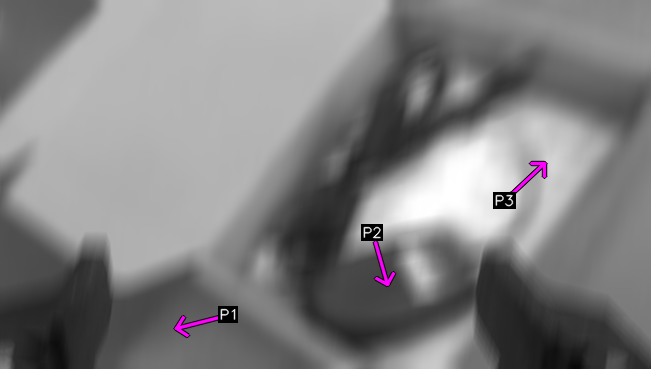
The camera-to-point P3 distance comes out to 14.6 in.
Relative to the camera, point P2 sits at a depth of 13.6 in.
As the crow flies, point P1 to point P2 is 5.8 in.
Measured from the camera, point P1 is 14.9 in away.
